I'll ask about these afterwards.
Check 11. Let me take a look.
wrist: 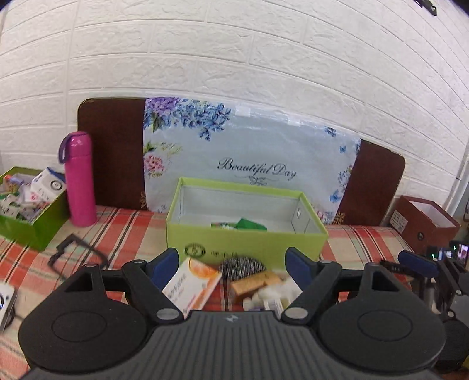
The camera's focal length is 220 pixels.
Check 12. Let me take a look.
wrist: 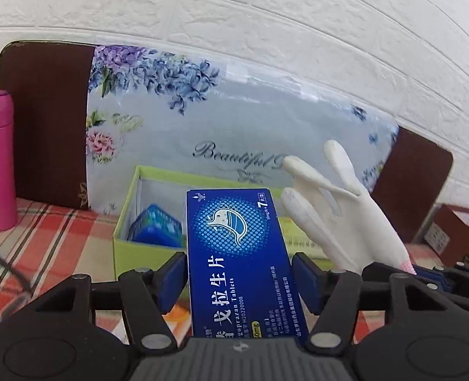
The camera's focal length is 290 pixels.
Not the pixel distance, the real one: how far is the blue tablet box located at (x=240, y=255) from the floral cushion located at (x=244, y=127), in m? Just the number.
0.272
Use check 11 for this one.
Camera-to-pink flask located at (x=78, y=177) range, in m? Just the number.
0.354
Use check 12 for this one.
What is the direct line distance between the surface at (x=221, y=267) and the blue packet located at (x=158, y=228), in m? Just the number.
0.210
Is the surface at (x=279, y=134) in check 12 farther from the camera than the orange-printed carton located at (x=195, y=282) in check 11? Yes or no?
Yes.
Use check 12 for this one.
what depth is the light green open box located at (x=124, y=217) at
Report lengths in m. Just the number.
0.305
